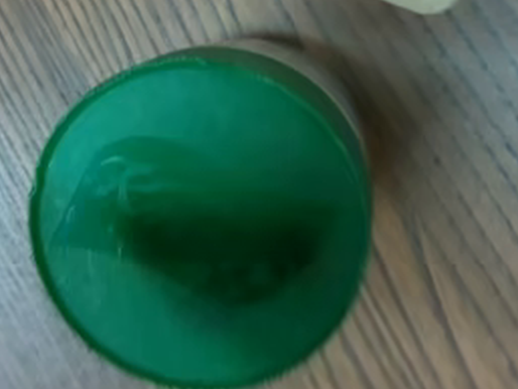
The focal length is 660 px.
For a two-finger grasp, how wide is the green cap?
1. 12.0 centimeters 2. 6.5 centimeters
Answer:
2
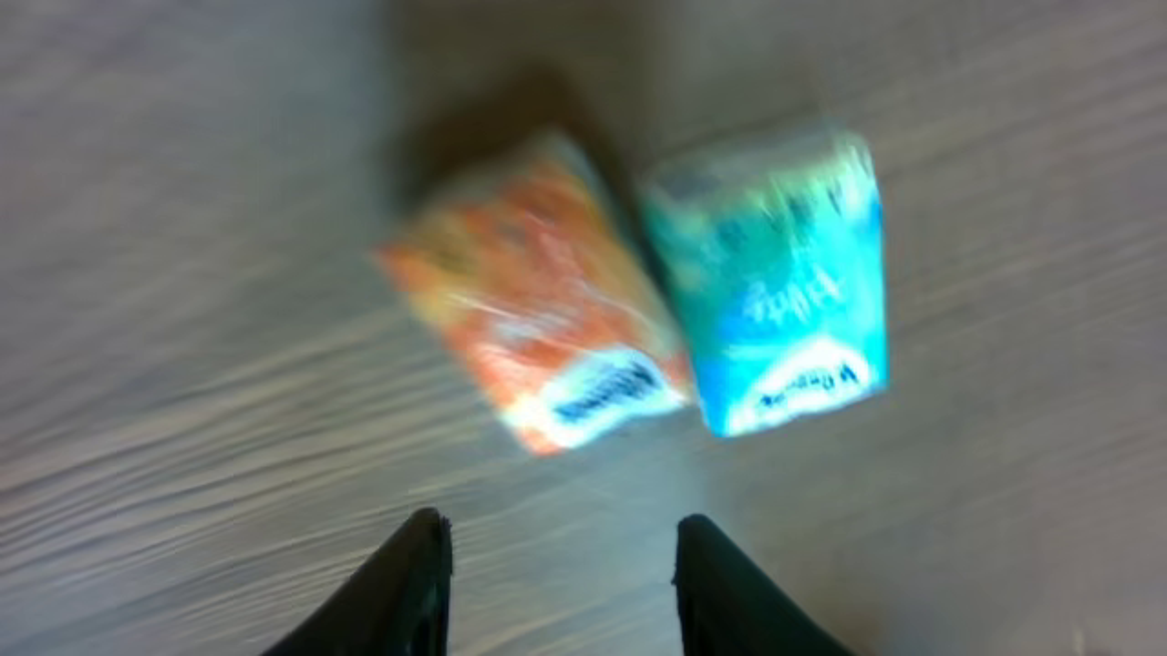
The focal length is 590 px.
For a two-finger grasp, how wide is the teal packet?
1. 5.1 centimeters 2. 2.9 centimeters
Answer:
1
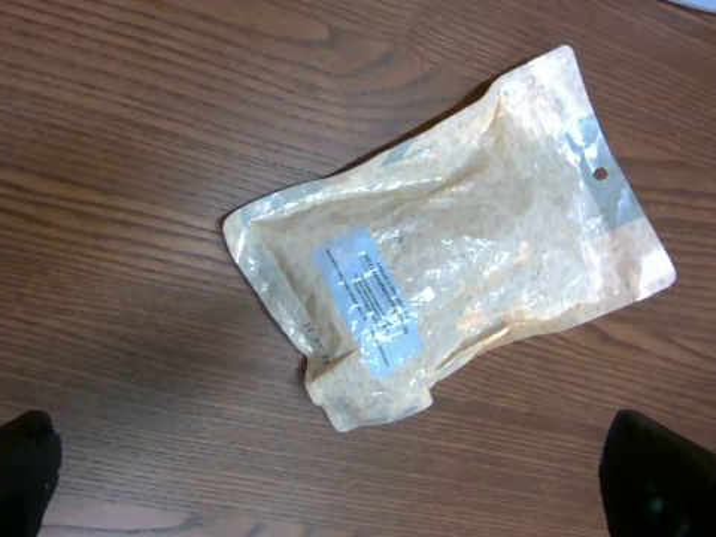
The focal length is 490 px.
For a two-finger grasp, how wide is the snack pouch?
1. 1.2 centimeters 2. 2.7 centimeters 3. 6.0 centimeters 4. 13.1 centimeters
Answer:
4
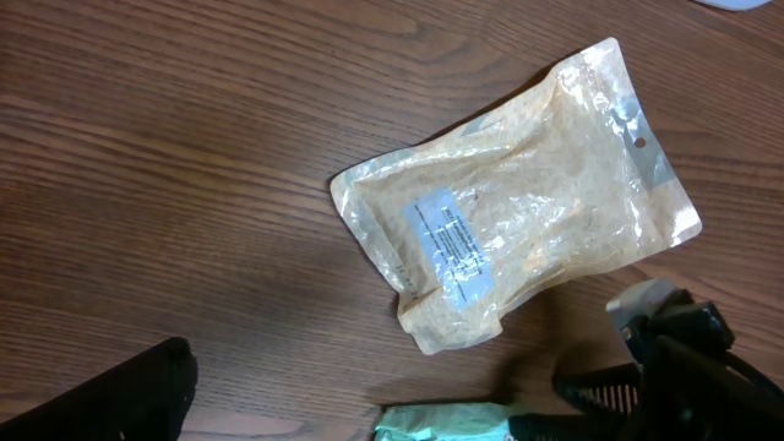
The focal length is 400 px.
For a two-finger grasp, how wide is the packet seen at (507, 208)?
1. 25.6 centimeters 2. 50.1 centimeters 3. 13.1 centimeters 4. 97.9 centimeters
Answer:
3
